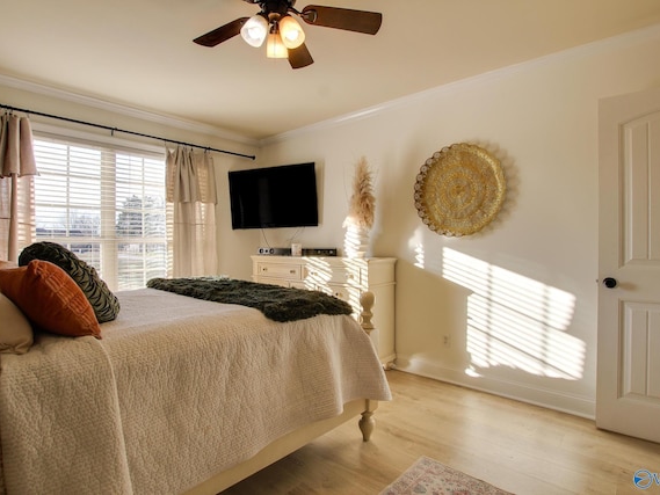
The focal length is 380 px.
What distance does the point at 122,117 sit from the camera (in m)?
3.69

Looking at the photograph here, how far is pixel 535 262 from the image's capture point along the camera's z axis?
9.09 ft

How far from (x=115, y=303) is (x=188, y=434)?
2.34 feet

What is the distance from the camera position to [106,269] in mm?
3646

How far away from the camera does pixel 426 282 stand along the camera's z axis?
3.39 meters

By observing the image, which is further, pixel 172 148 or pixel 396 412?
pixel 172 148

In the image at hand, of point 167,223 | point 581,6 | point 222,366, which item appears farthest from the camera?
point 167,223

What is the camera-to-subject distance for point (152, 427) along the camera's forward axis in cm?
127

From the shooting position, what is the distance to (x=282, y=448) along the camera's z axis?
1748mm

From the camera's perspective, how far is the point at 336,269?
3492 mm

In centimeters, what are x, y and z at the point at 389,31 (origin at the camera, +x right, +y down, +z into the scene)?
(37, -134, 237)

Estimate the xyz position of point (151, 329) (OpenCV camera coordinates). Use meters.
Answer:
(-0.66, 0.31, 1.43)

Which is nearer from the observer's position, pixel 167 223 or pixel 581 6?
pixel 581 6

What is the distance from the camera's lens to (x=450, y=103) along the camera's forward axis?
3204mm

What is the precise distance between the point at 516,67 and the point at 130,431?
3218 millimetres

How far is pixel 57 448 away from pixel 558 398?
288 centimetres

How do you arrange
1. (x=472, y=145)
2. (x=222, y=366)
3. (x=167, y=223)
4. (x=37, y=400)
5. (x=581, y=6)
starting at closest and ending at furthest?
(x=37, y=400) → (x=222, y=366) → (x=581, y=6) → (x=472, y=145) → (x=167, y=223)

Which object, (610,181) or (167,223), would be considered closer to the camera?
(610,181)

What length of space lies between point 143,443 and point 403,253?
2.70 meters

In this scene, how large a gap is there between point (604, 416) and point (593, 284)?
0.82m

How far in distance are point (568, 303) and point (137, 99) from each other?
154 inches

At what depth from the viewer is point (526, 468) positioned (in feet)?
6.43

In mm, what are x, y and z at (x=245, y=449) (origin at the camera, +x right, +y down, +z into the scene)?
(-337, 804, 1525)
